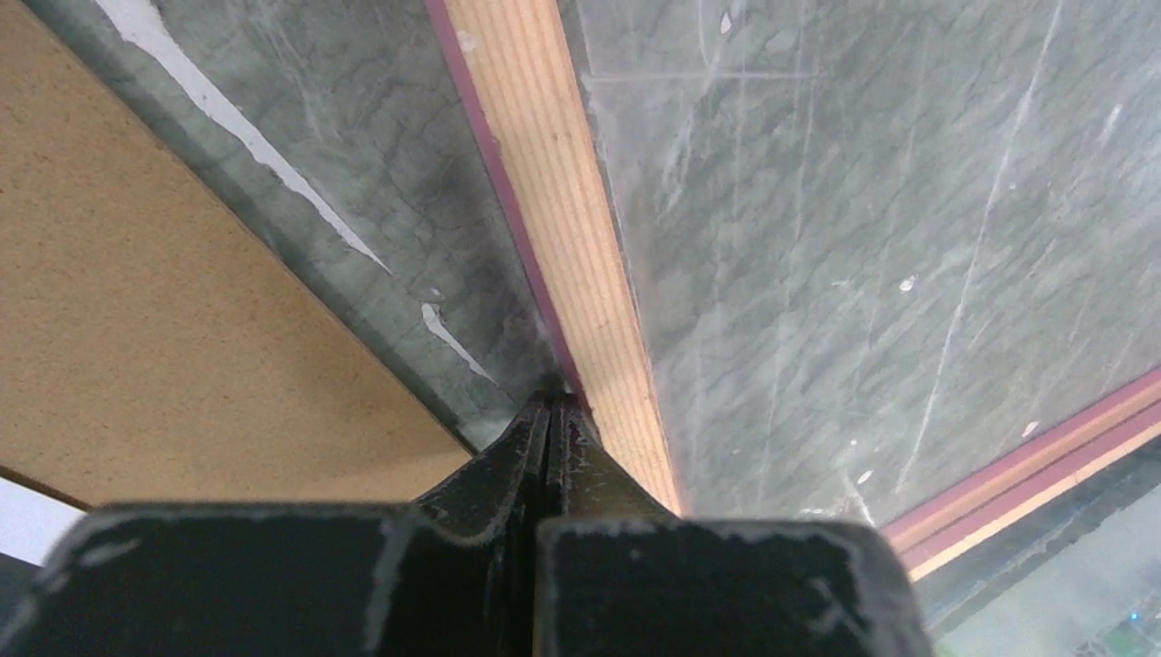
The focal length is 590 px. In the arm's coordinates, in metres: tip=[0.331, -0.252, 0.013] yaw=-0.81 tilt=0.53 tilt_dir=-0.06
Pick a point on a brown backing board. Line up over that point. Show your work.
Brown backing board: pixel (195, 390)
Where the gripper would land: (551, 396)
Error right in the picture ≈ -0.073 m
Error up in the picture ≈ 0.025 m
Picture right, in the arm's axes = (cos(yaw), sin(yaw)) = (cos(-0.81), sin(-0.81)) = (0.689, -0.724)
Picture up, in the arm's axes = (-sin(yaw), cos(yaw)) = (0.724, 0.689)
Move = error right * picture right + error up * picture up = -0.073 * (0.689, -0.724) + 0.025 * (0.724, 0.689) = (-0.032, 0.070) m
Goal = tip + move = (0.331, -0.252) + (-0.032, 0.070) = (0.299, -0.182) m
Distance to move = sqrt((-0.032)^2 + 0.070^2) = 0.077 m
Lined up to begin with (within 0.02 m)? 0.077 >= 0.02, so no
